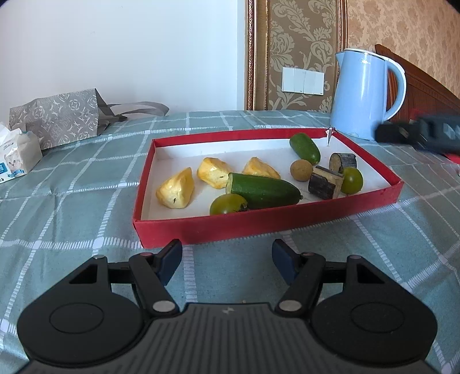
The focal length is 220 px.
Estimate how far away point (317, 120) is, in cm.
55.4
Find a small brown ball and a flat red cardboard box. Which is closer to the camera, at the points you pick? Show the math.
Small brown ball: at (301, 170), depth ≈ 26.3 cm
Flat red cardboard box: at (258, 222), depth ≈ 18.2 cm
Depths: 18.2 < 26.3
Closer to the camera: flat red cardboard box
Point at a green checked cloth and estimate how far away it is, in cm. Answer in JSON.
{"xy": [72, 206], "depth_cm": 22.3}
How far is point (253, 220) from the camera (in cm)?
17.9
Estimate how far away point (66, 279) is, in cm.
6.4
